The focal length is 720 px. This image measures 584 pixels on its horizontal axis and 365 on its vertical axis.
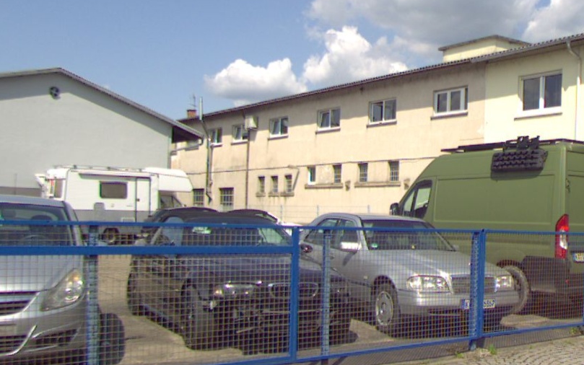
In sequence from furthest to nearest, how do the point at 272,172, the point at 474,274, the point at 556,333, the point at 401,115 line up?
the point at 272,172 > the point at 401,115 > the point at 556,333 > the point at 474,274

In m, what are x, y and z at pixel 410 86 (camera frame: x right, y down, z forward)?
(4.98, -3.88, 29.85)

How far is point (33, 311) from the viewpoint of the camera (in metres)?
5.87

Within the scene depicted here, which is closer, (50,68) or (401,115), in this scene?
(401,115)

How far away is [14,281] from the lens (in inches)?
234

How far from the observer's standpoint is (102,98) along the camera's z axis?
3486 cm

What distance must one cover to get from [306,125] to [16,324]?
3111 centimetres

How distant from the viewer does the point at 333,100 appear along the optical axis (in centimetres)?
3459

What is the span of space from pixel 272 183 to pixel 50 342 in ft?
112

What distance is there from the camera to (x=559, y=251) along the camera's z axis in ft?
26.6

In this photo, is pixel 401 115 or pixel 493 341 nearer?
pixel 493 341

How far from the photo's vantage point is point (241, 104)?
41.0 m

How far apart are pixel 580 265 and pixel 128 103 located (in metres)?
28.6

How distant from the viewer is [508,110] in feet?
82.4

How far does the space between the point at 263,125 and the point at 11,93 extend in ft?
41.3

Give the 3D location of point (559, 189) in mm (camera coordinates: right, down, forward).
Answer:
(3775, 82, 9724)

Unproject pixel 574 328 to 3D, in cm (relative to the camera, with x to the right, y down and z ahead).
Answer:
(365, 181, 875)

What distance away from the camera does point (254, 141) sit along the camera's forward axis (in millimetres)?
40956

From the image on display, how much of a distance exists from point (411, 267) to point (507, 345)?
54.2 inches

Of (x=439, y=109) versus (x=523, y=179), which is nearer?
(x=523, y=179)

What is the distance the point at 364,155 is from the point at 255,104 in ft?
30.4

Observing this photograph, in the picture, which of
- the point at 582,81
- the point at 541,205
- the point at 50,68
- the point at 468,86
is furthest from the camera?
the point at 50,68

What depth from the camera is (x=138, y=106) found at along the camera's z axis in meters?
35.3
